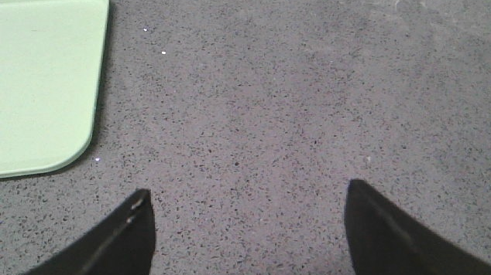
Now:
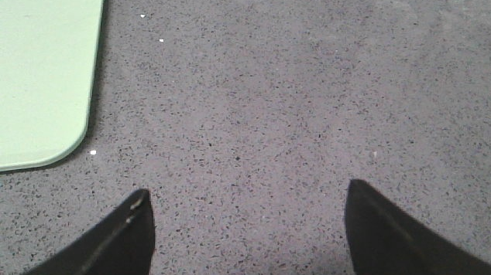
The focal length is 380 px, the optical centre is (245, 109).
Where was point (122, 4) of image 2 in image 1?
[126, 18]
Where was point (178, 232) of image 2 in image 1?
[179, 234]
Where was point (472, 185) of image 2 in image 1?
[463, 188]
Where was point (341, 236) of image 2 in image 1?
[336, 238]
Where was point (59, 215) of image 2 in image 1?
[64, 218]
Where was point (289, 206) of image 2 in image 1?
[286, 209]
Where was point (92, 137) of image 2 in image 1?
[97, 145]
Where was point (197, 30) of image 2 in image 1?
[197, 43]
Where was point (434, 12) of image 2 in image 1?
[426, 25]
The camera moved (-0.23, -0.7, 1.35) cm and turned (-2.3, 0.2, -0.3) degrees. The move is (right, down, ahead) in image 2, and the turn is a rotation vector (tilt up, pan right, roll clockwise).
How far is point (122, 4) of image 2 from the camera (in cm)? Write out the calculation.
In image 1: (126, 18)
Lens distortion: small
Corrected for the turn = (126, 18) rotated by (2.3, -0.2, 0.3) degrees = (124, 1)
Parallax in y = 1 − 4 = -3 px, too small to triangulate
Depth ≈ 44.5 cm
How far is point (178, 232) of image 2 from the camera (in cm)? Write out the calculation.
In image 1: (179, 234)
Lens distortion: small
Corrected for the turn = (179, 234) rotated by (2.3, -0.2, 0.3) degrees = (178, 217)
Parallax in y = 217 − 232 = -15 px
Pixels from centre = 217 − 109 = 108 px
Depth = (focal length × move down − pixels from centre × move ahead) / parallax = (380 × (-0.7) − 108 × 1.35) / (-15) = (-266 − 145.8) / (-15) = -411.8 / (-15) = 27.5 cm
